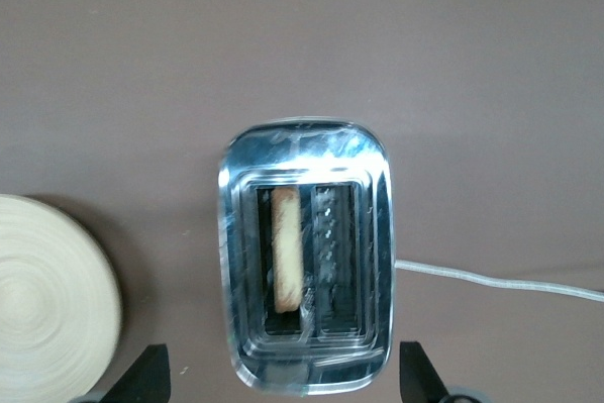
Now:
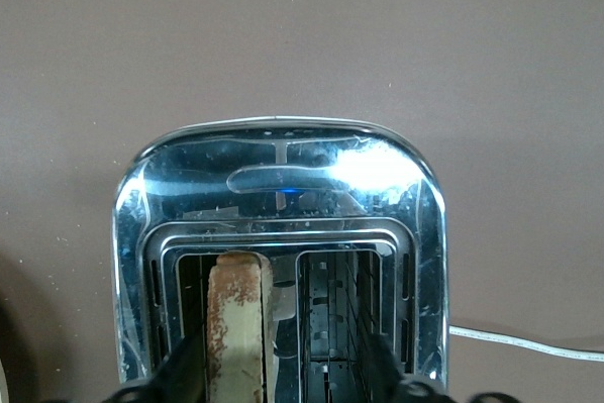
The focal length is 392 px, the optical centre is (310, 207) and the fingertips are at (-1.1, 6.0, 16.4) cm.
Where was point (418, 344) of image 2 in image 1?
[377, 234]
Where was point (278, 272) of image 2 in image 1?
[303, 196]
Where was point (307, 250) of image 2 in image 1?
[318, 185]
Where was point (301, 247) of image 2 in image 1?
[315, 184]
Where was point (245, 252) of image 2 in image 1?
[288, 186]
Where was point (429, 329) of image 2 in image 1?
[382, 226]
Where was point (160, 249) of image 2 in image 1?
[245, 185]
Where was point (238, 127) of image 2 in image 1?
[282, 123]
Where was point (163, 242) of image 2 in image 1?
[246, 181]
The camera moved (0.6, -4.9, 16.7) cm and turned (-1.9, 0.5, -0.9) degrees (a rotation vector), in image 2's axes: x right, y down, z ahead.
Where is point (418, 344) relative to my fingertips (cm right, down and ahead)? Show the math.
Same point in image 1: (377, 234)
Lens distortion: small
Corrected for the turn = (377, 234) rotated by (1.9, -0.5, 0.9) degrees = (373, 222)
Shift in y = 222 − 344 = -122 px
Pixels from centre = 222 − 207 = 15 px
Depth = (focal length × move down − pixels from centre × move ahead) ÷ shift = (392 × (-4.9) − 15 × 16.7) ÷ (-122) = (-1920.8 − 250.5) ÷ (-122) = -2171.3 ÷ (-122) = 17.8 cm
Right of the camera = (x − centre x) × depth ÷ focal length = (418 − 310) × 17.8 ÷ 392 = 4.9 cm
Down from the camera = (y − centre y) × depth ÷ focal length = (344 − 207) × 17.8 ÷ 392 = 6.2 cm
Offset = (right, down, depth) − fingertips = (4.9, 6.2, 17.8) − (-1.1, 6.0, 16.4) = (6.0, 0.2, 1.4) cm
Would the fingertips close on that exact spot? no
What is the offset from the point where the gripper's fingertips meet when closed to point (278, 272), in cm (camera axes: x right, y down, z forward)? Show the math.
Same point in image 1: (303, 196)
Lens distortion: small
Corrected for the turn = (303, 196) rotated by (1.9, -0.5, 0.9) degrees = (300, 183)
Shift in y = 183 − 272 = -89 px
Pixels from centre = 183 − 207 = -24 px
Depth = (focal length × move down − pixels from centre × move ahead) ÷ shift = (392 × (-4.9) − (-24) × 16.7) ÷ (-89) = (-1920.8 − (-400.8)) ÷ (-89) = -1520 ÷ (-89) = 17.1 cm
Right of the camera = (x − centre x) × depth ÷ focal length = (278 − 310) × 17.1 ÷ 392 = -1.4 cm
Down from the camera = (y − centre y) × depth ÷ focal length = (272 − 207) × 17.1 ÷ 392 = 2.8 cm
Offset = (right, down, depth) − fingertips = (-1.4, 2.8, 17.1) − (-1.1, 6.0, 16.4) = (-0.3, -3.2, 0.7) cm
Would the fingertips close on that exact spot? no
